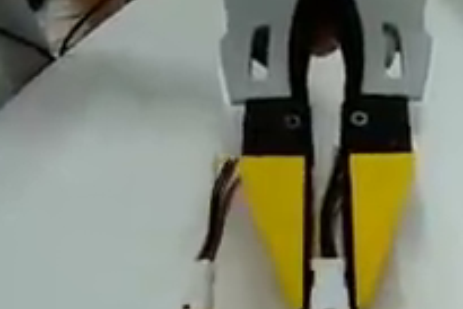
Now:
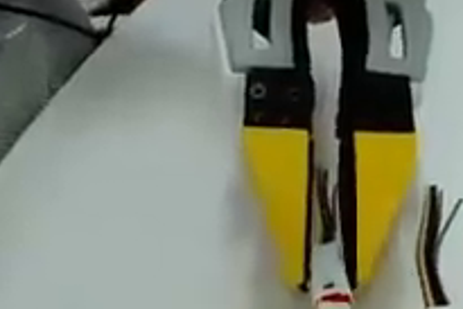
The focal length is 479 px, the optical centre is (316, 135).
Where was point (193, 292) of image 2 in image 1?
[106, 281]
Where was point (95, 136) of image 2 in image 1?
[37, 142]
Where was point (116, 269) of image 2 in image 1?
[38, 259]
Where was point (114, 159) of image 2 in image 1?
[51, 162]
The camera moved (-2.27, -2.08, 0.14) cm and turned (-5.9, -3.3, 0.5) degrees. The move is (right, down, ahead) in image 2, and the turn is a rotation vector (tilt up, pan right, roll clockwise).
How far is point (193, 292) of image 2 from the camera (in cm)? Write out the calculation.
In image 1: (106, 281)
Lens distortion: too large to triangulate
Depth by eye ≈ 17.2 cm
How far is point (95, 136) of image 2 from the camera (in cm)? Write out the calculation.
In image 1: (37, 142)
Lens distortion: too large to triangulate
Depth by eye ≈ 25.4 cm
